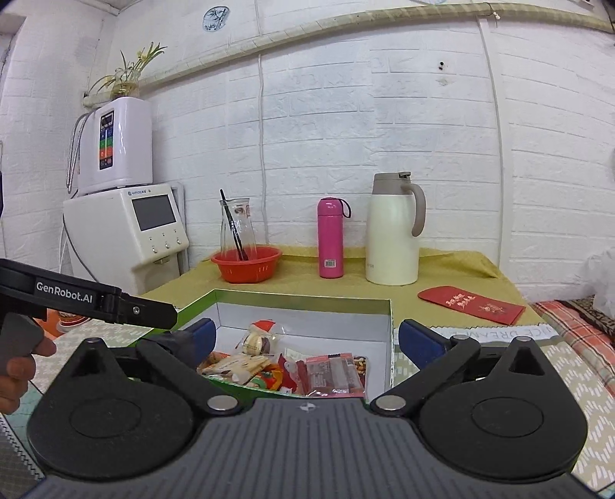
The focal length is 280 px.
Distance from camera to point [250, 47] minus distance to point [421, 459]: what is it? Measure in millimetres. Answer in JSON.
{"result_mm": 644}
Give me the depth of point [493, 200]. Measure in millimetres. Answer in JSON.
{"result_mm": 648}
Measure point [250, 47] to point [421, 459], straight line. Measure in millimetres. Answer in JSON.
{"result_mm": 925}
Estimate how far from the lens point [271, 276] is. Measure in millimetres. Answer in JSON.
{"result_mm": 738}
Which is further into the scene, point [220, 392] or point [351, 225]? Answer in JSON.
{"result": "point [351, 225]"}
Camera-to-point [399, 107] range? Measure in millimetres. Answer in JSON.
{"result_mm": 663}
